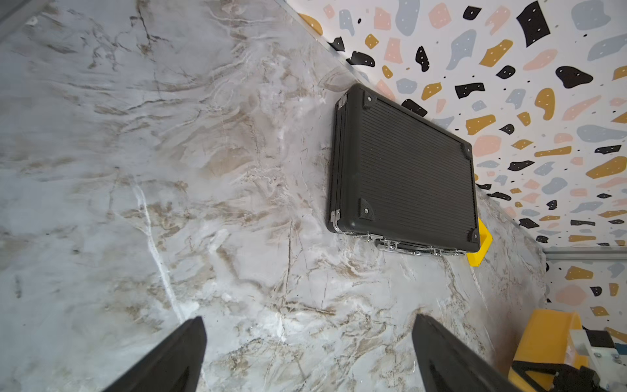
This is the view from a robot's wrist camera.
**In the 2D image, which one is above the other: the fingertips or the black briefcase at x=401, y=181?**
the black briefcase at x=401, y=181

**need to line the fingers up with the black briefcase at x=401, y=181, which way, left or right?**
right

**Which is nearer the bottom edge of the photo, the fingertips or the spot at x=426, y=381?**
the spot at x=426, y=381

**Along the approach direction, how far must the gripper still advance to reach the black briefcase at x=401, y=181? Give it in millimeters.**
238

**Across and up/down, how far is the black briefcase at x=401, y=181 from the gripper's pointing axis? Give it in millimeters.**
134 to the right, 30 down

